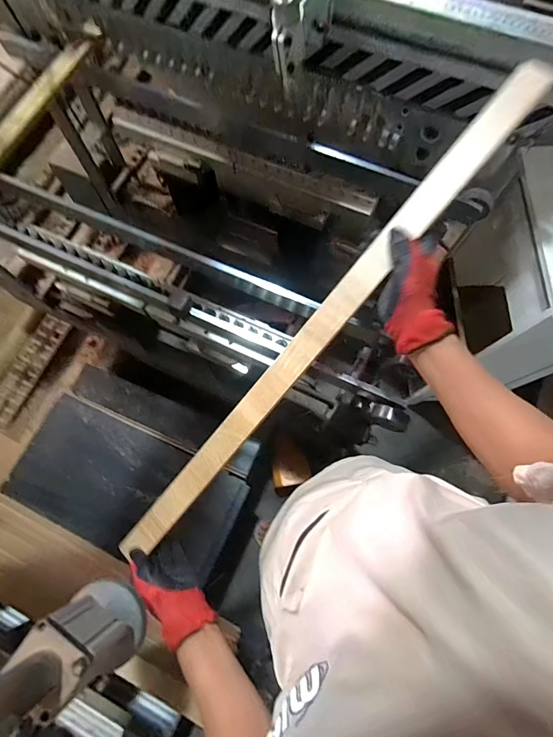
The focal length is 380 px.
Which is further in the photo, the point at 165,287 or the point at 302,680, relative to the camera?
the point at 165,287

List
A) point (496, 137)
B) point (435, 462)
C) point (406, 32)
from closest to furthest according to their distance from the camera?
point (496, 137)
point (406, 32)
point (435, 462)

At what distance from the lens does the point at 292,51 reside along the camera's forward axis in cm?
59.3

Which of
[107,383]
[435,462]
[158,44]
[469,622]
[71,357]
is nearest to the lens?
[469,622]

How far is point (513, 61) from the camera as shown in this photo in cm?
54.8

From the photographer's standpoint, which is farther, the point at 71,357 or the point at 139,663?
the point at 71,357

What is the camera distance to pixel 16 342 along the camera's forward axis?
4.701 feet

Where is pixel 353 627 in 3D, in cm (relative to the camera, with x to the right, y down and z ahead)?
(5.7, 19.3, 28.1)

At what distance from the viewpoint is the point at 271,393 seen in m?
0.535

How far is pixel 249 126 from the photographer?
2.721ft

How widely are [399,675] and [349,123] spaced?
854mm

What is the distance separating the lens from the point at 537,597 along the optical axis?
0.196m

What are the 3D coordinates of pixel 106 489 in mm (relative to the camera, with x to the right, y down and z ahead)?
(-499, 354, 1096)

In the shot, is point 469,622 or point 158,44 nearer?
point 469,622

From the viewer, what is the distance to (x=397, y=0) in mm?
549

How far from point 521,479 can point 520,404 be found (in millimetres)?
98

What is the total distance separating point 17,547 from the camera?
2.635 feet

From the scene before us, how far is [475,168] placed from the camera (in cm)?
48.8

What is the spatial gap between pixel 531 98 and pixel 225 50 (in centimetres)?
55.5

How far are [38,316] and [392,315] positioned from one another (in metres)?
1.425

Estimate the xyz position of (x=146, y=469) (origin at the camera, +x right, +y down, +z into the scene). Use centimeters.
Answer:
(-39.0, 30.6, 112.9)

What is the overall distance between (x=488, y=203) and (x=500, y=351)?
1.018 feet

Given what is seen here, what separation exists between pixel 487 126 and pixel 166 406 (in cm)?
106.1
